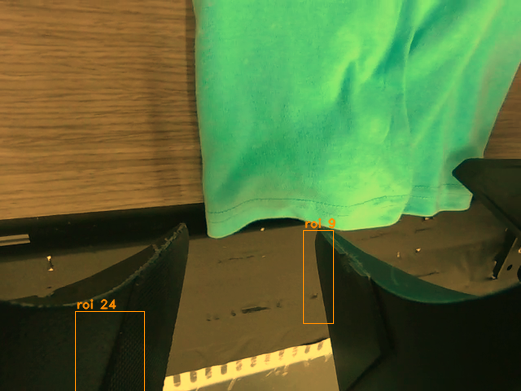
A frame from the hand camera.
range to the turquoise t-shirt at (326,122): 16 centimeters
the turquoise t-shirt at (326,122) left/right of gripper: right
